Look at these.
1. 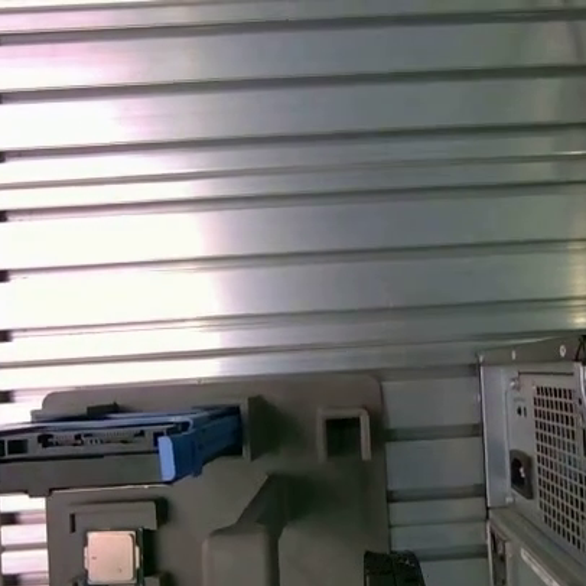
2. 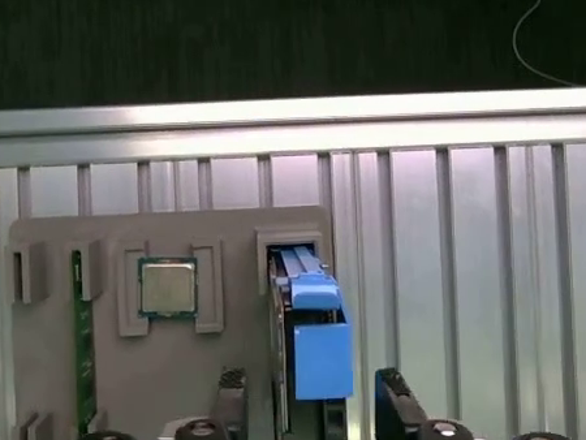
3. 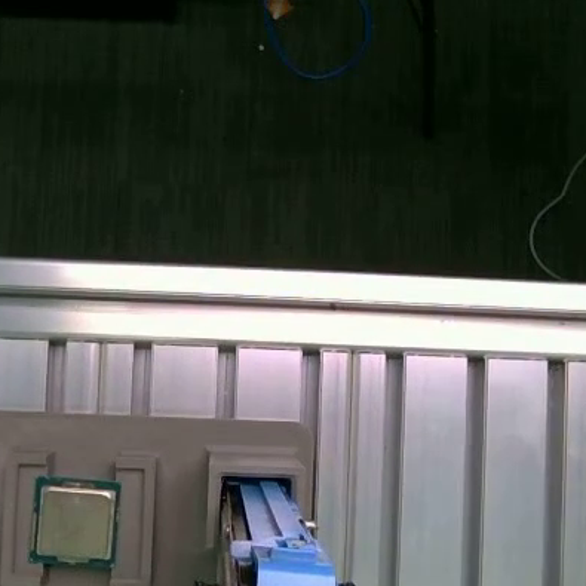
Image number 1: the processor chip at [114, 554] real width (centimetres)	3.4
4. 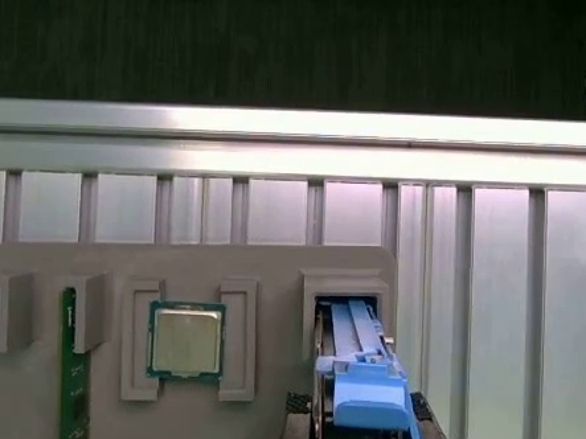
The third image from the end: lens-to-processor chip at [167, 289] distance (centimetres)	31.7
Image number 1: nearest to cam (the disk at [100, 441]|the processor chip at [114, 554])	disk
